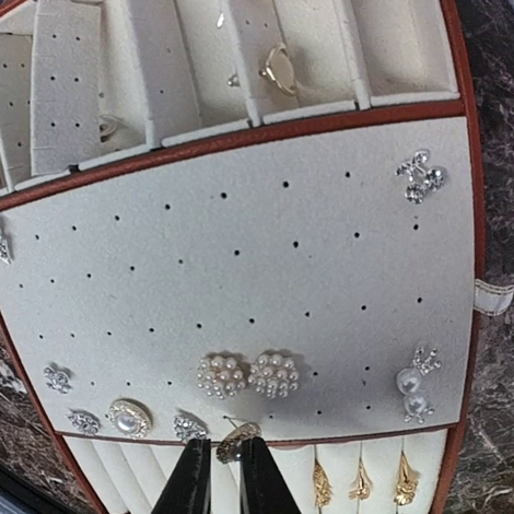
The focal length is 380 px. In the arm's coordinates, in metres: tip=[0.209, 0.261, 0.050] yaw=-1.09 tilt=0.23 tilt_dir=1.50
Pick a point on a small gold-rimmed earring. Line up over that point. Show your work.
Small gold-rimmed earring: at (407, 483)
Spot straight below the gripper: (234, 420)
Offset right in the image ≈ 0.061 m
Offset up in the image ≈ -0.027 m
Image right, in the arm's axes = (cos(yaw), sin(yaw)) = (cos(-1.09), sin(-1.09)) = (0.462, -0.887)
Image up, in the arm's axes = (-sin(yaw), cos(yaw)) = (0.887, 0.462)
Move = offset right × image right + offset up × image up = 0.061 × (0.462, -0.887) + (-0.027) × (0.887, 0.462) = (0.004, -0.067) m
Goal = tip + move = (0.209, 0.261) + (0.004, -0.067) = (0.213, 0.194) m
Distance to move = √(0.004² + (-0.067)²) = 0.067 m
Lined up already (within 0.02 m)? 0.067 ≥ 0.02, so no
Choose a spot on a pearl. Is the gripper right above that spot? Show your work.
Pearl: at (410, 376)
Spot straight below the gripper: (234, 420)
Offset right in the image ≈ 0.049 m
Offset up in the image ≈ 0.021 m
Image right, in the arm's axes = (cos(yaw), sin(yaw)) = (cos(-1.09), sin(-1.09)) = (0.462, -0.887)
Image up, in the arm's axes = (-sin(yaw), cos(yaw)) = (0.887, 0.462)
Move = offset right × image right + offset up × image up = 0.049 × (0.462, -0.887) + 0.021 × (0.887, 0.462) = (0.041, -0.034) m
Goal = tip + move = (0.209, 0.261) + (0.041, -0.034) = (0.250, 0.227) m
Distance to move = √(0.041² + (-0.034)²) = 0.053 m
Lined up (within 0.02 m)? 0.053 ≥ 0.02, so no
